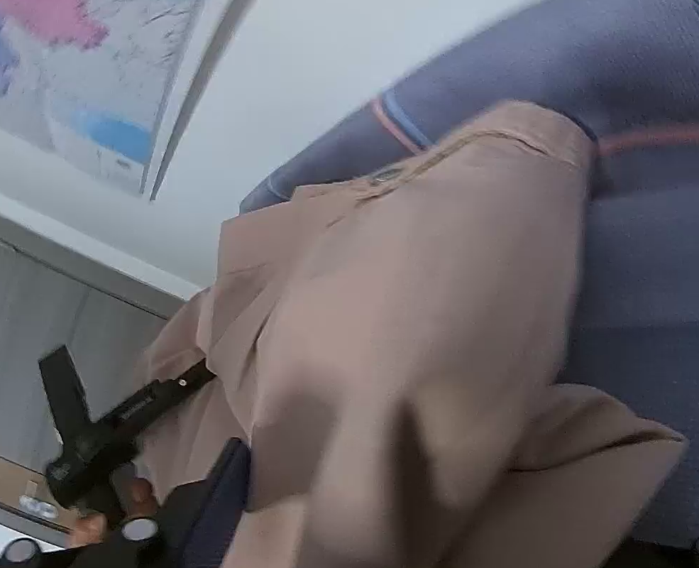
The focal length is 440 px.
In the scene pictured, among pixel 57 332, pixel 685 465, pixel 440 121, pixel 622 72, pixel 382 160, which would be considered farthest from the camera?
pixel 57 332

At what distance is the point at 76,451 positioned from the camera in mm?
255

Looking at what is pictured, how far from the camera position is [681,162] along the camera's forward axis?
0.11 metres

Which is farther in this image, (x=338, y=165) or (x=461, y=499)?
(x=338, y=165)

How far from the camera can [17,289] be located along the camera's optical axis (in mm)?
1062

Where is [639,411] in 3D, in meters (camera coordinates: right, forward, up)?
(0.074, 0.091, -0.031)

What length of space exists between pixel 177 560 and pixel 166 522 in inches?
0.51

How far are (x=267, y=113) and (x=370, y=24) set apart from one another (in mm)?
121

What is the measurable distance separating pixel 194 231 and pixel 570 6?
640 mm

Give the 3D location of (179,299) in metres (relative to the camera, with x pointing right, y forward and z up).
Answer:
(-0.542, 1.327, -0.041)

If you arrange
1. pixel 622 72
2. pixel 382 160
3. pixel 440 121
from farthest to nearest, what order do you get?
pixel 382 160, pixel 440 121, pixel 622 72

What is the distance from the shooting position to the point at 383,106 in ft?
0.71

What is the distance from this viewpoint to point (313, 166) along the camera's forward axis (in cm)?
29.6

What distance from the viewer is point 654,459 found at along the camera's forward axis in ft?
0.21

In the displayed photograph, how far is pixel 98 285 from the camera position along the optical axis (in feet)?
3.94

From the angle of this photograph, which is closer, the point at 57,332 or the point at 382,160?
the point at 382,160

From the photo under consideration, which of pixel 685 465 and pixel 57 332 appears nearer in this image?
pixel 685 465

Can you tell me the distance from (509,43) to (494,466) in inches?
5.88

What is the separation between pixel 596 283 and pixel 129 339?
1367 mm

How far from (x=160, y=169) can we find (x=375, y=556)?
46.3 cm

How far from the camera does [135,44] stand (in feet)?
0.76

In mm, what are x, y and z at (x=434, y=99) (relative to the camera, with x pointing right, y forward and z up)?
(38, 188, 86)

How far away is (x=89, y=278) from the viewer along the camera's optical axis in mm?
1186
